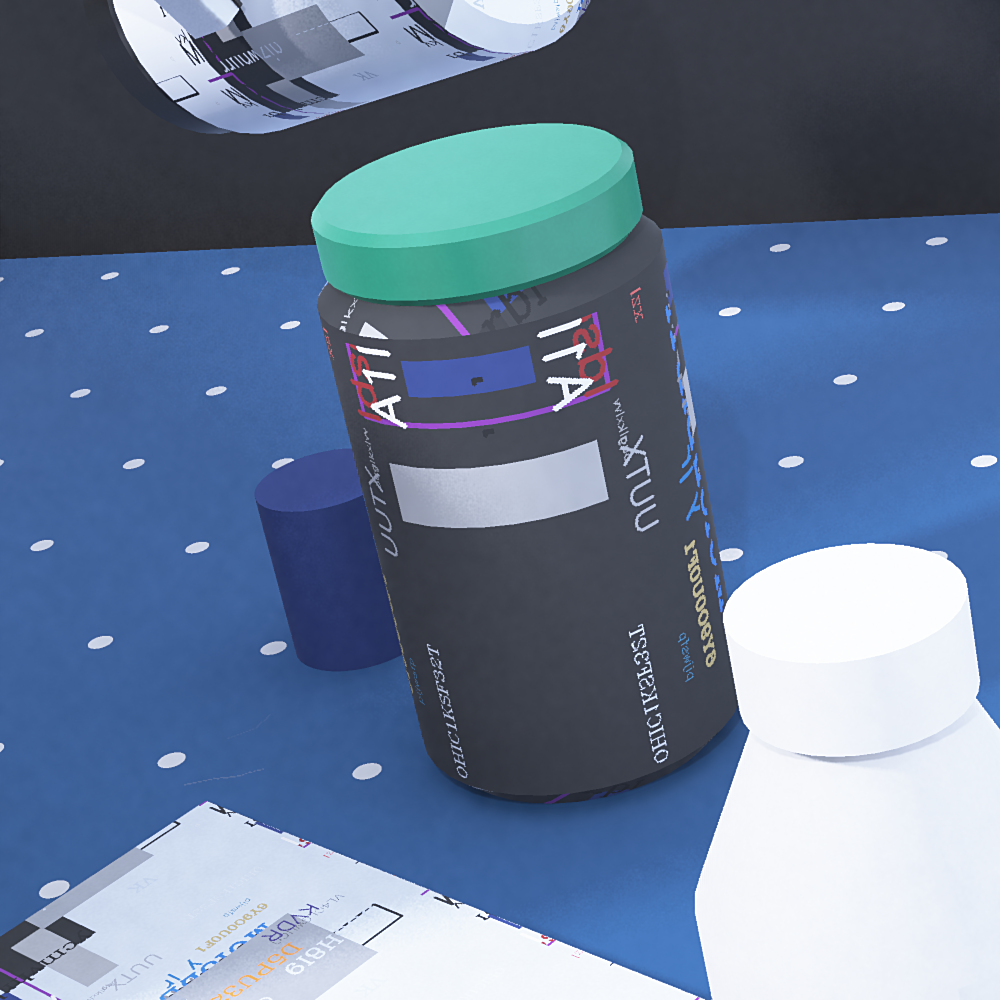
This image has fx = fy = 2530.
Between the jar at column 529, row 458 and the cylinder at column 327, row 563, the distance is 11.5 centimeters.
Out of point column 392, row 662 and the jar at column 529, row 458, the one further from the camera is point column 392, row 662.
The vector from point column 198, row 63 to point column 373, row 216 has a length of 19.6 centimeters.
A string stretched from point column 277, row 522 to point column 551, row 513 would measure 11.6 centimeters.
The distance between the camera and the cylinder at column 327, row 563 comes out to 60.0 centimeters.
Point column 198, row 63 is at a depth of 67.7 centimeters.
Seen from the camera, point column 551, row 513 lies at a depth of 50.3 centimeters.
